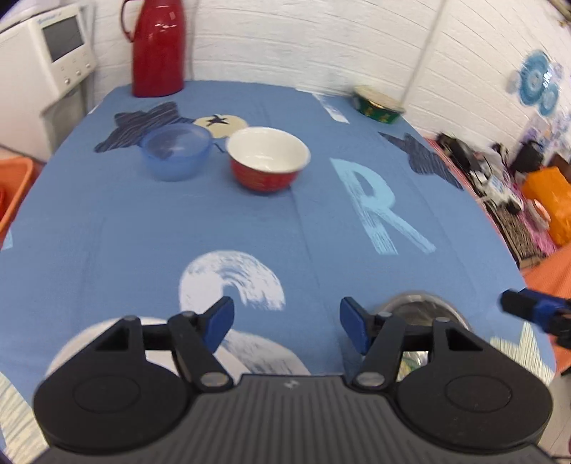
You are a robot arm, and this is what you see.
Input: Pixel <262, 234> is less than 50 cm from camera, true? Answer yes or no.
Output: yes
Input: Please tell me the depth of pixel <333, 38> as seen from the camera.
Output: Estimated at 58.3 cm.
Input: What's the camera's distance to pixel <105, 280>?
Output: About 22.0 cm from the camera.
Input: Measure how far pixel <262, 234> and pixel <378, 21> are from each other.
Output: roughly 71.3 cm
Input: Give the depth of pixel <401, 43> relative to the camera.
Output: Looks like 60.6 cm.
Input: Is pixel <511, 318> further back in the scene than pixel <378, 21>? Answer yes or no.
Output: no
